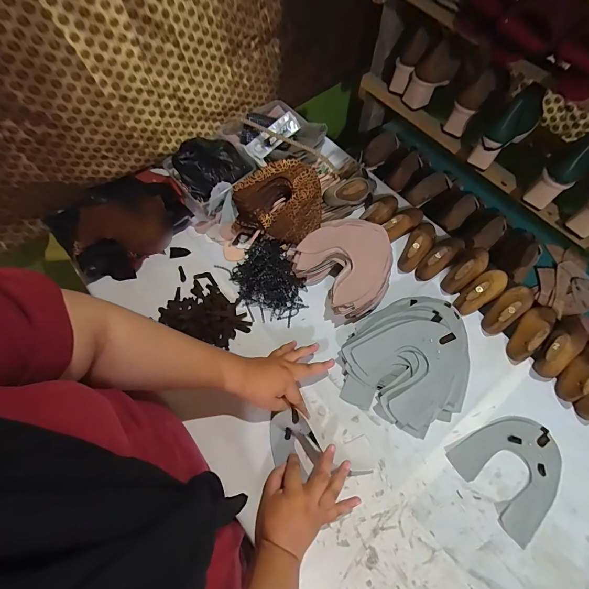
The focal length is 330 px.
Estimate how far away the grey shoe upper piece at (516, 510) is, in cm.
55.0
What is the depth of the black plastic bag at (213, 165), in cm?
73.5
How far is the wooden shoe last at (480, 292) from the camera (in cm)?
66.2
